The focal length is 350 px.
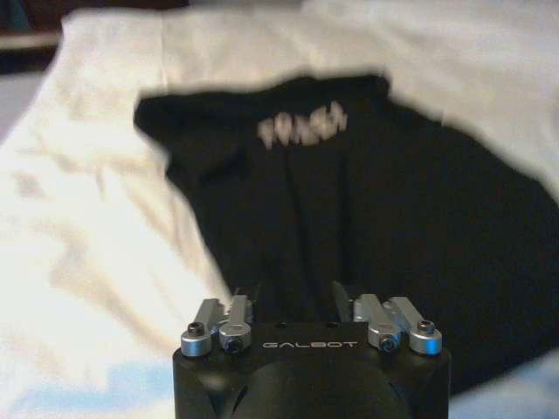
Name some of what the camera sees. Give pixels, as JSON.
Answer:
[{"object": "shirt", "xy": [367, 201]}]

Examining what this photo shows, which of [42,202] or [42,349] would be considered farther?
[42,202]

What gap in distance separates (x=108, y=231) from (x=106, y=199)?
51 mm

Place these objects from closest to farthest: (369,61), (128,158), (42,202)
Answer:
(42,202), (128,158), (369,61)

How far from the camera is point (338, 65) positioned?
715 millimetres

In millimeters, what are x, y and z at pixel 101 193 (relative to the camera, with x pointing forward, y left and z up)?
(372, 194, 22)

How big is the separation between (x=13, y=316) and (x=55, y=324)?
0.035 metres

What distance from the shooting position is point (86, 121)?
499 millimetres

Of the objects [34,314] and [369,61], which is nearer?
[34,314]

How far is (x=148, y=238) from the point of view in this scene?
0.324m

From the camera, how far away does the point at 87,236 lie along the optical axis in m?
0.325

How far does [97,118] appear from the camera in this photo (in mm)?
508

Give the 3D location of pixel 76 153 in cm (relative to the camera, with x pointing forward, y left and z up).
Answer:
(43.3, 25.8, 7.7)

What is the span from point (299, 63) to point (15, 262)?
0.618 m

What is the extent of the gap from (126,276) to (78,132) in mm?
284

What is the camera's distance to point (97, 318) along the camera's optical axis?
26.0cm

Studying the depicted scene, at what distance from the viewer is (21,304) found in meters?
0.269

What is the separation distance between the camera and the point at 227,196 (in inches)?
15.61
